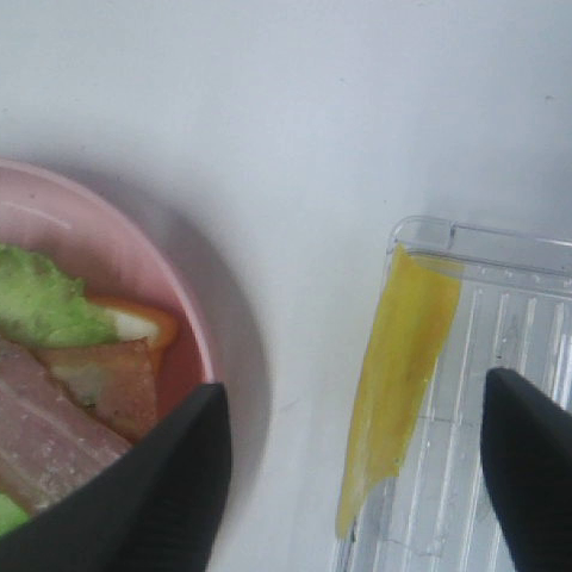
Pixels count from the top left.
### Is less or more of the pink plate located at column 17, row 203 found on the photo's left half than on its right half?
more

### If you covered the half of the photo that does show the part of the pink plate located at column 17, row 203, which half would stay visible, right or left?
right

